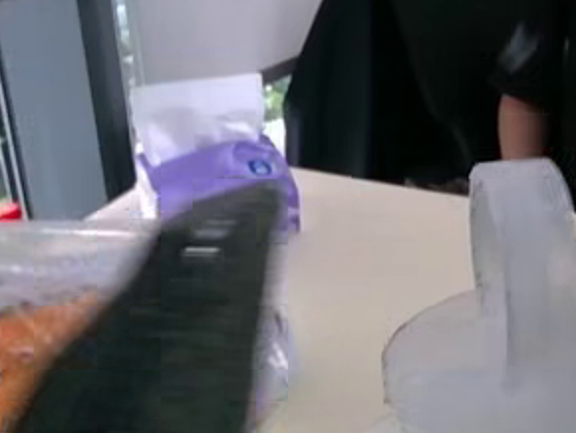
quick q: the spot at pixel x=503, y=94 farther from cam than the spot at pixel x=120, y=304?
yes
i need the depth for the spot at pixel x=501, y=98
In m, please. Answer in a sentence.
The distance between the lens and the spot at pixel x=501, y=98 is 1.005 meters.
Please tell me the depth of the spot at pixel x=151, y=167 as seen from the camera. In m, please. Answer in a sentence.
Looking through the camera, the spot at pixel x=151, y=167 is about 0.613 meters away.
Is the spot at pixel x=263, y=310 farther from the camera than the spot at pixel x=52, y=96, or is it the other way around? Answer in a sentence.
Of the spot at pixel x=263, y=310 and the spot at pixel x=52, y=96, the one farther from the camera is the spot at pixel x=52, y=96.
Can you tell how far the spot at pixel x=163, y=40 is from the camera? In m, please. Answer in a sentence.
The z-distance from the camera to the spot at pixel x=163, y=40 is 1.021 meters.
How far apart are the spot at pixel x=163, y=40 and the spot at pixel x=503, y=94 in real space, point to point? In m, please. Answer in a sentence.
The straight-line distance between the spot at pixel x=163, y=40 and the spot at pixel x=503, y=94 is 0.442 meters.
